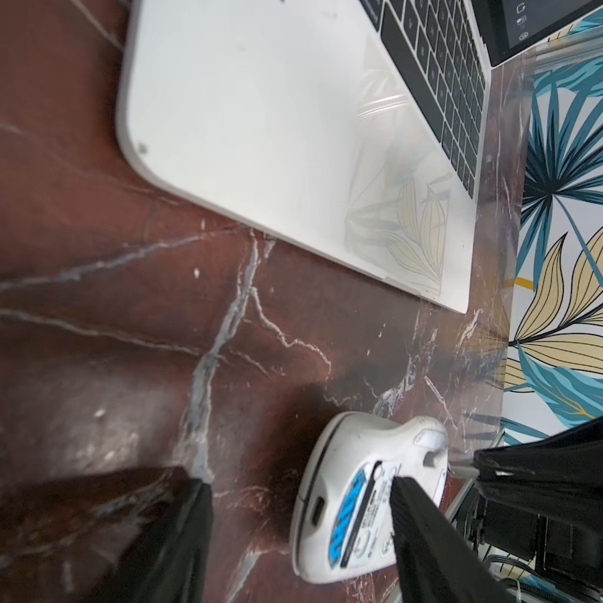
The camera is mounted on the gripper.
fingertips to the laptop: 1mm to the right, 89mm up and 61mm forward
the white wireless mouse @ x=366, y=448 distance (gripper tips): 34mm
